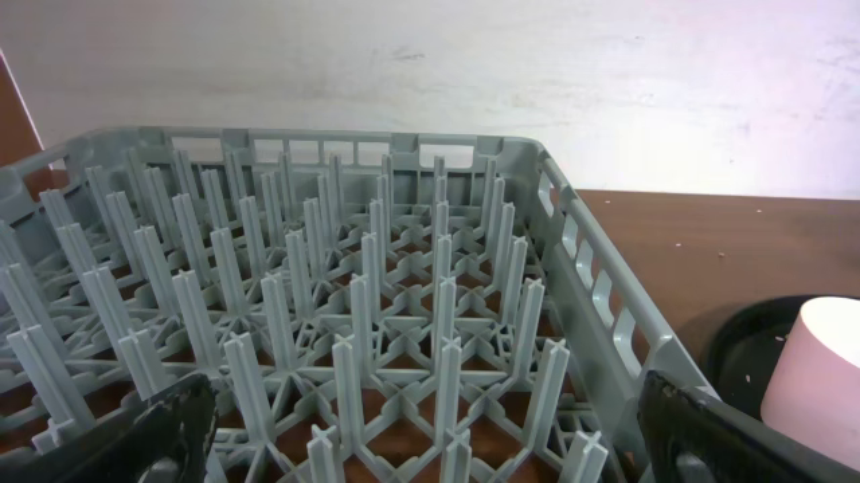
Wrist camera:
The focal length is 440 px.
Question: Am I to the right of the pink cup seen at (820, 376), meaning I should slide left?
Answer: No.

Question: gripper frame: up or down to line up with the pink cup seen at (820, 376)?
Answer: Down.

